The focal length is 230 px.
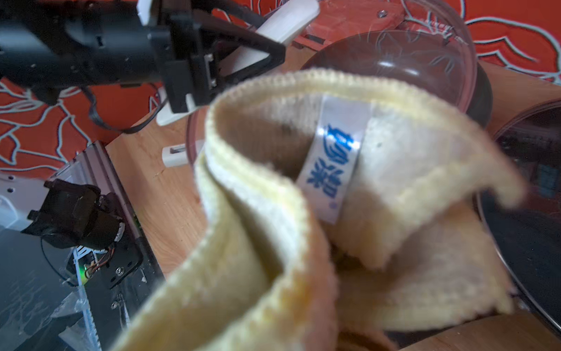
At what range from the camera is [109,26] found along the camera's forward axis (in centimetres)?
17.6

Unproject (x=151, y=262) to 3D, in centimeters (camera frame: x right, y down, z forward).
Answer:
(-23.7, 14.9, 44.3)

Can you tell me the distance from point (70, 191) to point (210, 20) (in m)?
0.38

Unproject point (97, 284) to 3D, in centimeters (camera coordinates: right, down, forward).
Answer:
(-33.6, 18.6, 44.6)

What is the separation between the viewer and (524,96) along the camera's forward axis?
0.40 metres

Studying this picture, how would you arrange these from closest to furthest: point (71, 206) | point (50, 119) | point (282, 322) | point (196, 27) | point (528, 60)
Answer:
point (282, 322) → point (196, 27) → point (71, 206) → point (528, 60) → point (50, 119)

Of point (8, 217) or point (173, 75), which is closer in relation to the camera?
point (173, 75)

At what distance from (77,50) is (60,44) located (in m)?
0.01

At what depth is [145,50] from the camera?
7.08 inches

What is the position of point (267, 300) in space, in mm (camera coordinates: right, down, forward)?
(-3, 27, 55)

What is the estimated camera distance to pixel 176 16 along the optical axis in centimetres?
16.9

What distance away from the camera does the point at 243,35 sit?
19.2 centimetres

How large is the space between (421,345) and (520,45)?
51.9cm

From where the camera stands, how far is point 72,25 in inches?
6.86

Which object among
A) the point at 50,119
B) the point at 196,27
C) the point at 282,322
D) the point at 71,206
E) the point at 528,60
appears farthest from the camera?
the point at 50,119

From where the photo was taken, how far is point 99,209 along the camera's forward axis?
1.479 feet

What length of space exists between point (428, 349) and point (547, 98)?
1.454 feet

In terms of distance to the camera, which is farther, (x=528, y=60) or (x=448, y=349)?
(x=528, y=60)

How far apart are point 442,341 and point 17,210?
0.58m

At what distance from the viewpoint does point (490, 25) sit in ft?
1.42

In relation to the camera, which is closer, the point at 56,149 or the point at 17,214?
the point at 17,214

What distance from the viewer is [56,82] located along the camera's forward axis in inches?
7.33

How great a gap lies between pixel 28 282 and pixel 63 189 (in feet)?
0.86
